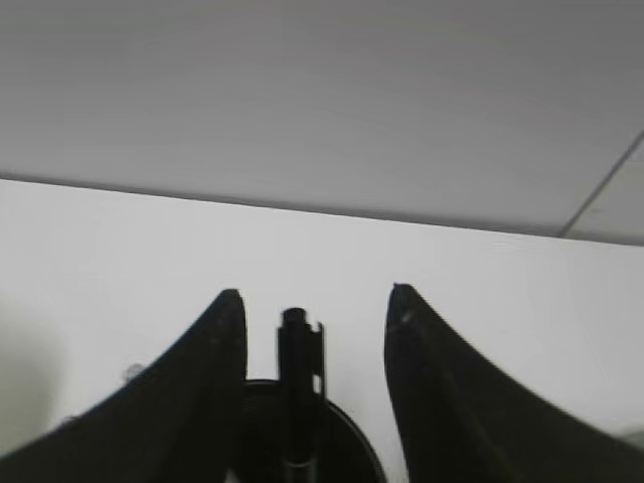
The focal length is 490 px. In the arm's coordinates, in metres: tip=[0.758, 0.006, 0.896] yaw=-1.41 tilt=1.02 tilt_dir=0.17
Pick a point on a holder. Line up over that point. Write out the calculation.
Holder: at (354, 443)
Spot straight below the gripper: (318, 361)
Error right in the image ≈ 0.010 m
Error up in the image ≈ -0.018 m
Image right, in the arm's axes = (cos(yaw), sin(yaw)) = (cos(-1.41), sin(-1.41)) = (0.160, -0.987)
Image up, in the arm's axes = (-sin(yaw), cos(yaw)) = (0.987, 0.160)
Move = error right · image right + error up · image up = 0.010 · (0.160, -0.987) + (-0.018) · (0.987, 0.160) = (-0.016, -0.013) m
Goal = tip + move = (0.758, 0.006) + (-0.016, -0.013) = (0.742, -0.007) m
Distance to move = √((-0.016)² + (-0.013)²) = 0.021 m
Already lined up (within 0.02 m)? 0.021 ≥ 0.02, so no
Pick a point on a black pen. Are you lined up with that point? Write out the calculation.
Black pen: at (299, 382)
Spot straight below the gripper: (318, 361)
Error right in the image ≈ -0.006 m
Error up in the image ≈ -0.004 m
Image right, in the arm's axes = (cos(yaw), sin(yaw)) = (cos(-1.41), sin(-1.41)) = (0.160, -0.987)
Image up, in the arm's axes = (-sin(yaw), cos(yaw)) = (0.987, 0.160)
Move = error right · image right + error up · image up = -0.006 · (0.160, -0.987) + (-0.004) · (0.987, 0.160) = (-0.005, 0.005) m
Goal = tip + move = (0.758, 0.006) + (-0.005, 0.005) = (0.753, 0.011) m
Distance to move = √((-0.005)² + 0.005²) = 0.007 m
Lined up (within 0.02 m)? 0.007 < 0.02, so yes
